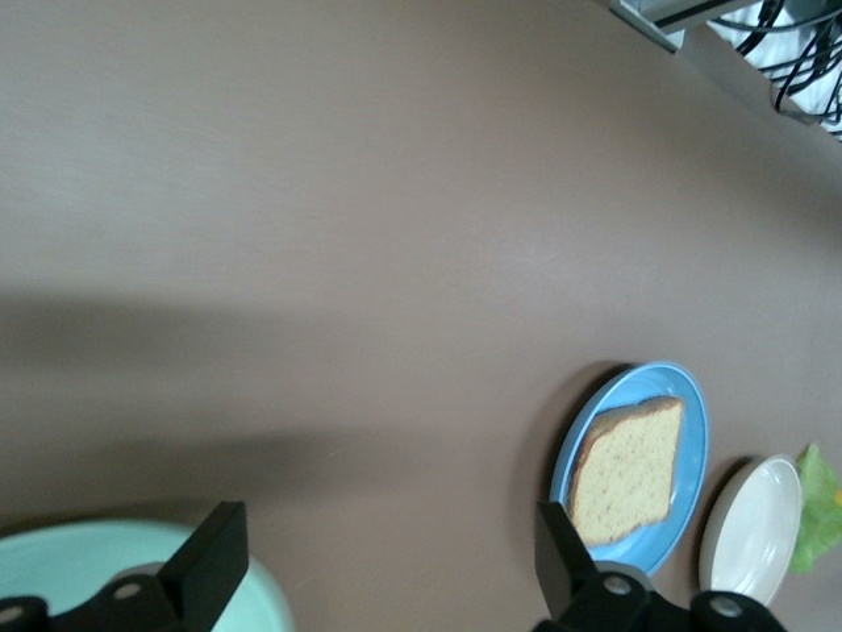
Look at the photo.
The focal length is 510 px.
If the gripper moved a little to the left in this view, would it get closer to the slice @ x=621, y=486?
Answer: no
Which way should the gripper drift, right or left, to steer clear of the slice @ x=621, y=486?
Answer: left
